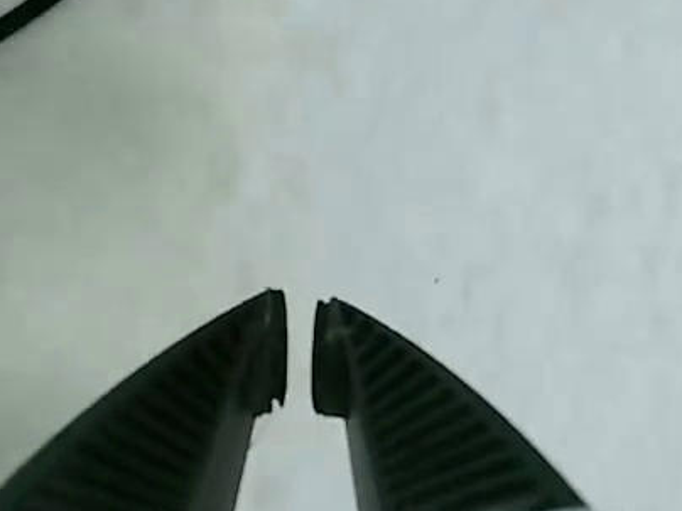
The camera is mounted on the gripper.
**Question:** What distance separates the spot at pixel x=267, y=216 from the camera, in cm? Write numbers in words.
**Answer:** Twenty-one centimetres

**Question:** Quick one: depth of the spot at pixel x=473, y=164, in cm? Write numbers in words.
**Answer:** Twenty-one centimetres

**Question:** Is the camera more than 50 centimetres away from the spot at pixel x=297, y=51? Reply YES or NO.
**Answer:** NO

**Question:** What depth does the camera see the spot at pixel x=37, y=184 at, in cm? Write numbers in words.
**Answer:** Twenty centimetres

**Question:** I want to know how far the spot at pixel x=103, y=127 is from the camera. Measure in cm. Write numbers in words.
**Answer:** Twenty centimetres

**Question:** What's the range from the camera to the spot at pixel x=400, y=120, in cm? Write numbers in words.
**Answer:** Twenty-one centimetres

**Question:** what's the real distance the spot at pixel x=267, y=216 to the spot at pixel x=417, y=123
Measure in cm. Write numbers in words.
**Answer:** Five centimetres

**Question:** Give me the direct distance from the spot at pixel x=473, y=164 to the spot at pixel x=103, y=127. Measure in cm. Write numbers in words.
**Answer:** Ten centimetres

